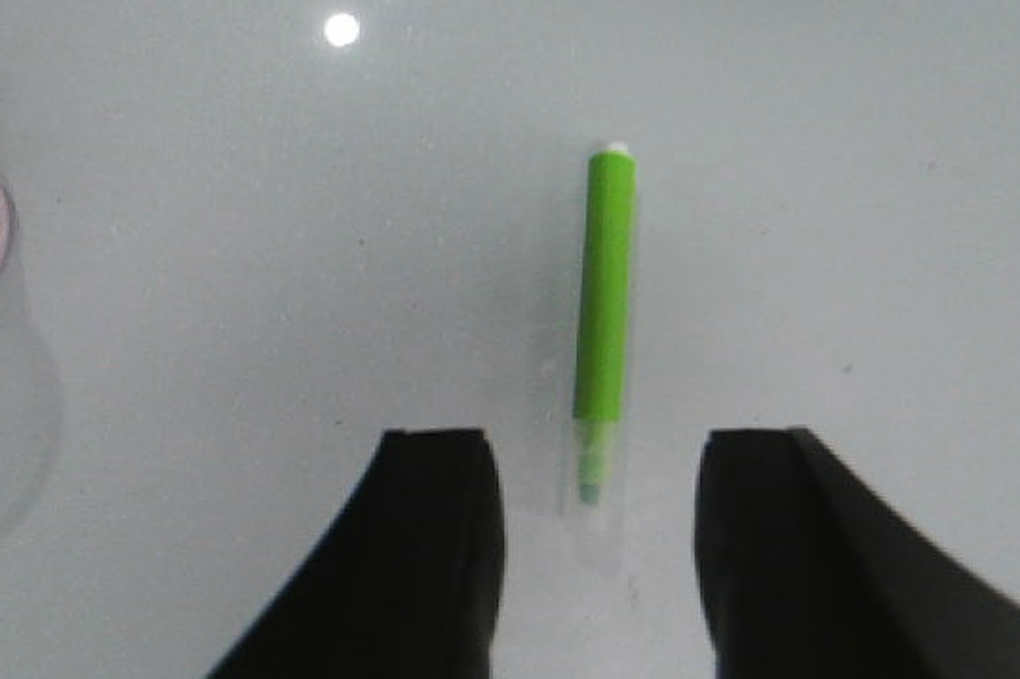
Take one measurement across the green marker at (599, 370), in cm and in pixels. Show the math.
Physical span ≈ 12.1 cm
Edge pixels: (592, 505), (613, 146)
Span in pixels = √((613 - 592)² + (505 - 146)²) = 360 px
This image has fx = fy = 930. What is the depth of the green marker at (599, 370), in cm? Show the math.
Depth = focal length · physical span / span in pixels = 930 · 12.1 / 360 = 31.3 cm
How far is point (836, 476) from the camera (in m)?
0.10
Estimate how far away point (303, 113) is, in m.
0.34
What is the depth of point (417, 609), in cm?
8.0
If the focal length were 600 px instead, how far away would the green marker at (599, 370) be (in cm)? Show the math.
Depth = focal length · physical span / span in pixels = 600 · 12.1 / 360 = 20.2 cm
